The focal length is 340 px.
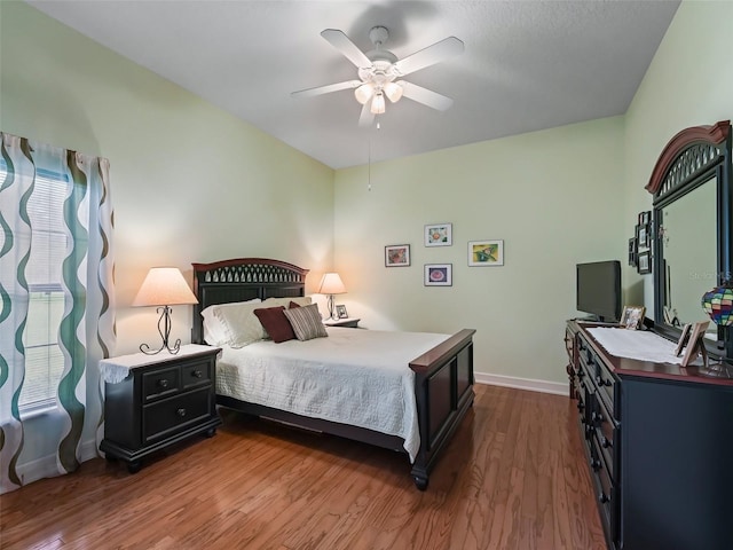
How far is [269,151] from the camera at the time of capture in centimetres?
399

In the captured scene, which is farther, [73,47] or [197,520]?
[73,47]

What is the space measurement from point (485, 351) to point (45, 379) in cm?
399

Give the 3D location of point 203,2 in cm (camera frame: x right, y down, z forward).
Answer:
(-99, -166, 207)

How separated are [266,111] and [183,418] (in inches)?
113

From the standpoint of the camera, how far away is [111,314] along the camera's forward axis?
95.5 inches

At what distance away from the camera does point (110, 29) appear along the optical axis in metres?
2.32

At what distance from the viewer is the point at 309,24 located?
2.23 metres

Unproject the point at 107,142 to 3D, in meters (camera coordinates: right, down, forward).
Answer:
(-1.92, -0.98, 2.52)

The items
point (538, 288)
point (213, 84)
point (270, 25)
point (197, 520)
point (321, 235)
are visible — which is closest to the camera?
point (197, 520)

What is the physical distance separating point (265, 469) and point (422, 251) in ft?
10.2

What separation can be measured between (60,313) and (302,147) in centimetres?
307

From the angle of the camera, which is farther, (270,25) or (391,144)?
(391,144)

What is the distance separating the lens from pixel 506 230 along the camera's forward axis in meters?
4.02

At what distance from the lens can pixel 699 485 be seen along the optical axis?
4.11ft

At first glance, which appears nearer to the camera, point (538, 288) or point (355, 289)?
point (538, 288)

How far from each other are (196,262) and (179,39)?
1.74 metres

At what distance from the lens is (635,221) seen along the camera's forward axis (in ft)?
10.0

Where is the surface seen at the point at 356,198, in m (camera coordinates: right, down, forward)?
(-0.14, -1.12, 5.01)

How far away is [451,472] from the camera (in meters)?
2.23

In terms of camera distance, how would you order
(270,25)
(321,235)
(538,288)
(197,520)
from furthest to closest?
(321,235), (538,288), (270,25), (197,520)

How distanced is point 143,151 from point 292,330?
1.92 meters

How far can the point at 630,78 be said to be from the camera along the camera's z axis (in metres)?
2.80
